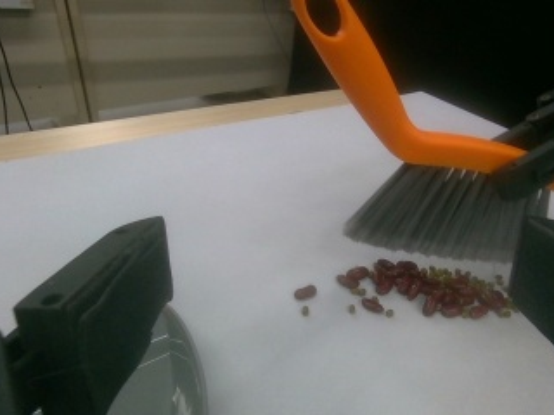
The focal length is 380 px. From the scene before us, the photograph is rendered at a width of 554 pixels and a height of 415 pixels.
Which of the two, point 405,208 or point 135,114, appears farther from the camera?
point 135,114

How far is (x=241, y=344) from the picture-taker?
0.706ft

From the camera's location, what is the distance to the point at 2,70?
3.776 ft

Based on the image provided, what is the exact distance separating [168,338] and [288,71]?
1.736 meters

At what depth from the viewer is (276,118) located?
1.574ft

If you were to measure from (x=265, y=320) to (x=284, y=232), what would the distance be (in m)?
0.086

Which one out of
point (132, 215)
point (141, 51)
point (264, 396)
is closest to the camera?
point (264, 396)

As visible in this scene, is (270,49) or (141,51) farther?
(270,49)

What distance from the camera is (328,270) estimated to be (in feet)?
0.882

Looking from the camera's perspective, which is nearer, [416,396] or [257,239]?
[416,396]

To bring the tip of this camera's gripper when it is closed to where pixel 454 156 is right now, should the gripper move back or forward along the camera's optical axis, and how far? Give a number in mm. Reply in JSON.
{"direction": "forward", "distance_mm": 92}

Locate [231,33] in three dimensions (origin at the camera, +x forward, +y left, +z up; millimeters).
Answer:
(1531, 183, 704)

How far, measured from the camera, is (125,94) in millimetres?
1451

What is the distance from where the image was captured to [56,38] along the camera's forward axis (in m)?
1.216

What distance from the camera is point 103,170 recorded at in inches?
13.62

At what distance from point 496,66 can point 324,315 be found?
97.6cm

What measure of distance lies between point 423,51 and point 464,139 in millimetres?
1121

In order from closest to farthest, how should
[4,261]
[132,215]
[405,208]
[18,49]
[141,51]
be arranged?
[405,208] → [4,261] → [132,215] → [18,49] → [141,51]

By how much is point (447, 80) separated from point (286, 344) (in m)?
1.100

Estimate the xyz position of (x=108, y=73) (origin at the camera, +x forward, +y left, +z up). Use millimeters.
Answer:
(1375, 597, 478)

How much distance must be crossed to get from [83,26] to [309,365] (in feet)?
4.596

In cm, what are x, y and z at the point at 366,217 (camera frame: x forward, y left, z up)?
(23.1, -5.6, -0.6)

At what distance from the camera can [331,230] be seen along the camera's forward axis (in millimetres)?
306

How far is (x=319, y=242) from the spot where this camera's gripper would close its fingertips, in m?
0.182

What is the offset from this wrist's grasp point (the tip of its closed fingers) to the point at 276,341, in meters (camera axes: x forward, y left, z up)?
(0.106, 0.018, -0.071)

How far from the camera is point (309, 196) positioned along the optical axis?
344 millimetres

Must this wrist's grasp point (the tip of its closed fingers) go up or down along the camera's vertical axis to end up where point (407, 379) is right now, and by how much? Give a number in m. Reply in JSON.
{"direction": "down", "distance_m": 0.089}
